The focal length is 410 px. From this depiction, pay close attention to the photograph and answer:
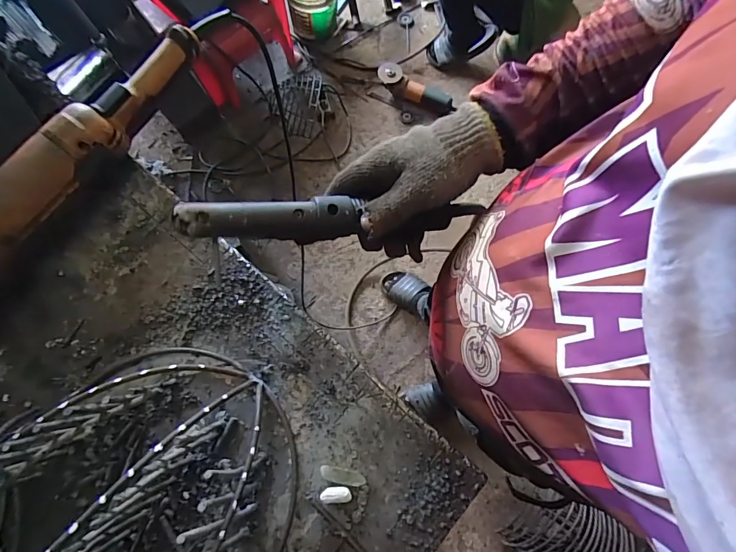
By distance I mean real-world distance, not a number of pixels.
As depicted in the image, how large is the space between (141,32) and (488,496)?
162.6cm

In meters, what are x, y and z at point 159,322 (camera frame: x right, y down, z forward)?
(-0.200, 0.044, 0.396)

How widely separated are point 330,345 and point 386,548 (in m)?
0.169

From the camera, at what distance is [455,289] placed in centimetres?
32.5

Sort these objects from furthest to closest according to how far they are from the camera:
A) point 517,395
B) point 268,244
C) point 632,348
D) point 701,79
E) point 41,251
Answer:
point 268,244, point 41,251, point 517,395, point 632,348, point 701,79

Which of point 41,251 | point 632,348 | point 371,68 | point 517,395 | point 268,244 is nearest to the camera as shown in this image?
point 632,348

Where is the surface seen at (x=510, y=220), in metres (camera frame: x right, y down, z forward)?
(0.102, -0.040, 0.295)

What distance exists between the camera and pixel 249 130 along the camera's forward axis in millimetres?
1492

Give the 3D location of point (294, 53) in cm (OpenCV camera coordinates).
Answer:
(-27.2, -81.9, 152.1)

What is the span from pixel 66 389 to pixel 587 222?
450 mm

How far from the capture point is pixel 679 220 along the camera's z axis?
154 millimetres

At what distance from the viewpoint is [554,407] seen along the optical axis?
0.813ft

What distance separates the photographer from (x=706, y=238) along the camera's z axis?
5.88 inches

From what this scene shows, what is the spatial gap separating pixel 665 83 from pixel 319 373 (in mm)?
312

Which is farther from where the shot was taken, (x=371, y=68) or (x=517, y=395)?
(x=371, y=68)

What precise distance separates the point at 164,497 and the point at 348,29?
5.408 ft

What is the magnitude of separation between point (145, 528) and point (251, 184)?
1.195m

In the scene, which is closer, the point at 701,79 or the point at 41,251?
the point at 701,79

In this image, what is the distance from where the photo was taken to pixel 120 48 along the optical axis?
1208 mm

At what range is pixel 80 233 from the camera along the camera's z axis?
42.1 centimetres

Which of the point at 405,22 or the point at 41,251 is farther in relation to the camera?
the point at 405,22

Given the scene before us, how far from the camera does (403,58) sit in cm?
152.7

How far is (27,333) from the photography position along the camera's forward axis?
0.400 meters
